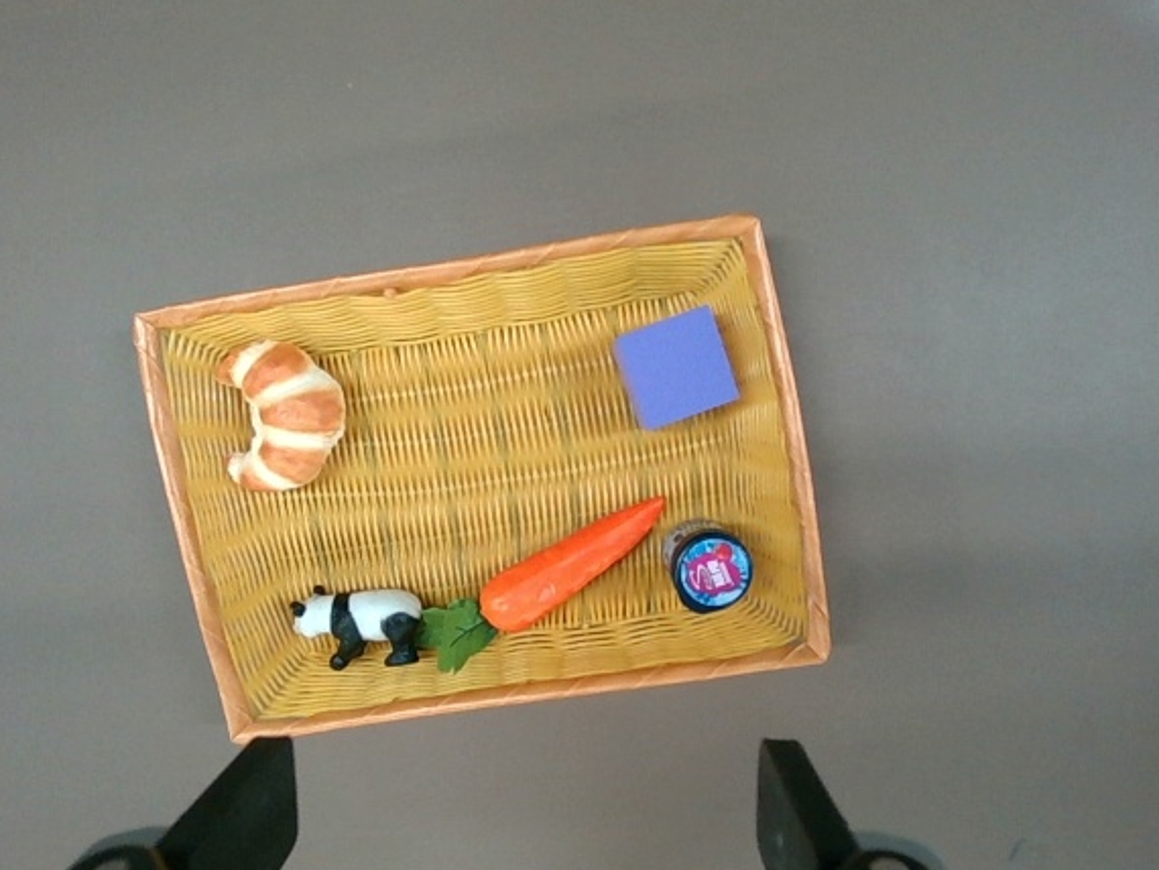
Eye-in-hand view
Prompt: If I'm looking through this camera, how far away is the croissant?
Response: Looks like 499 millimeters.

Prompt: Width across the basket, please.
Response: The basket: about 280 millimeters.

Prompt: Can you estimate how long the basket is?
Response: around 396 millimeters

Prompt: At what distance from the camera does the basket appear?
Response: 549 millimeters.

